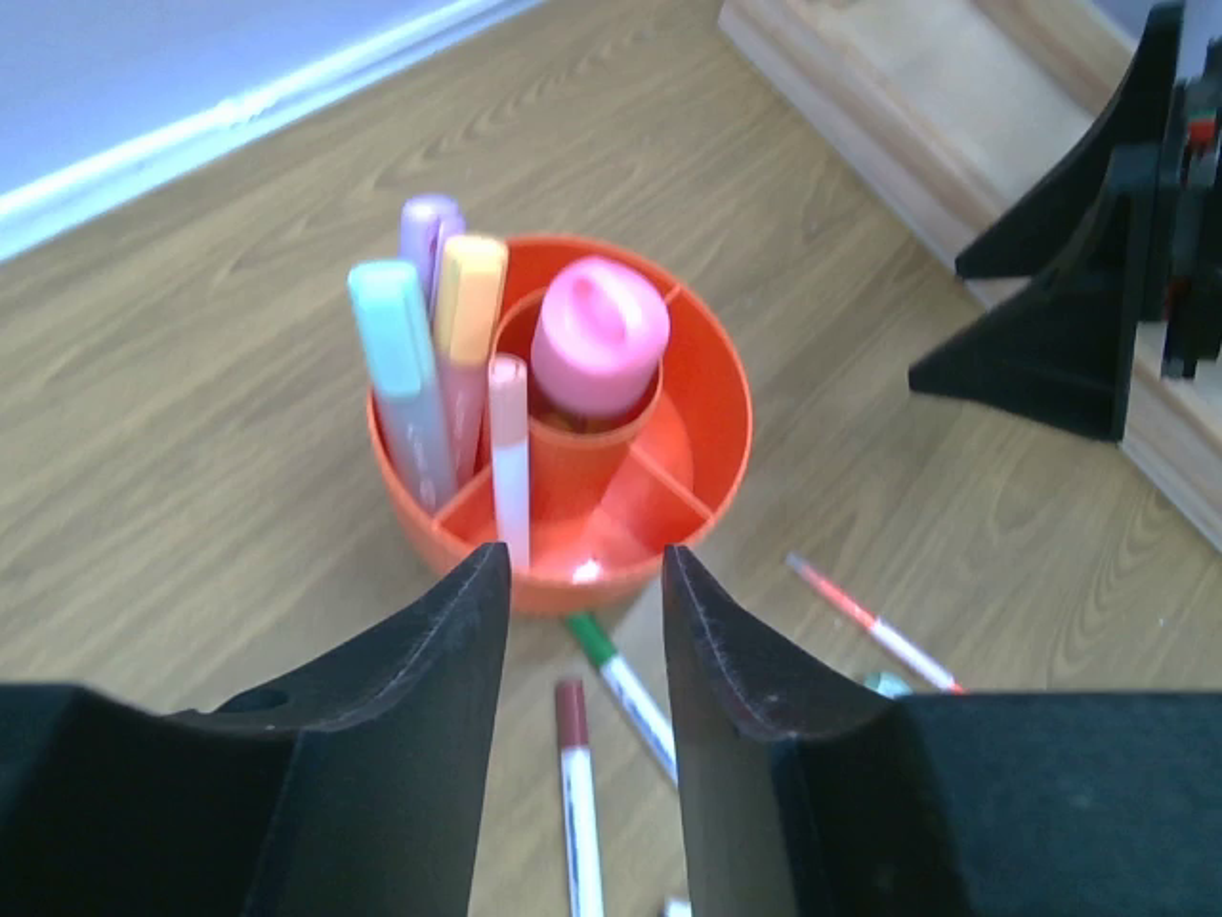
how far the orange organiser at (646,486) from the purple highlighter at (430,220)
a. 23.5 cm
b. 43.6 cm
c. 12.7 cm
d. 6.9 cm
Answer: c
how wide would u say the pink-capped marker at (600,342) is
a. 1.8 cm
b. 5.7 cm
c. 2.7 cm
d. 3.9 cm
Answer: d
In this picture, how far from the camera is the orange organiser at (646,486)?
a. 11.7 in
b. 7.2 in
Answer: a
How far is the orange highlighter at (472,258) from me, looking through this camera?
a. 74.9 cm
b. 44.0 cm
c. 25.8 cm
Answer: c
